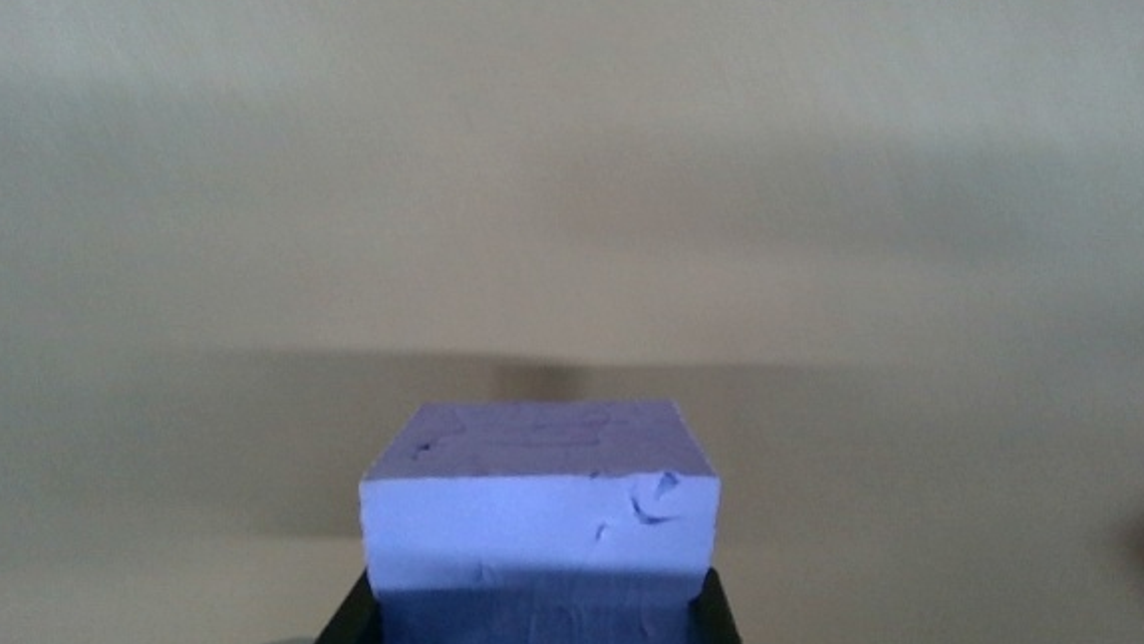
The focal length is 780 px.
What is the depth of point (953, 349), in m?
0.241
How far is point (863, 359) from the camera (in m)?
0.240
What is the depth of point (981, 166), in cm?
22.6
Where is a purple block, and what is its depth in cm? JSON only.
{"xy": [537, 535], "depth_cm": 13.4}
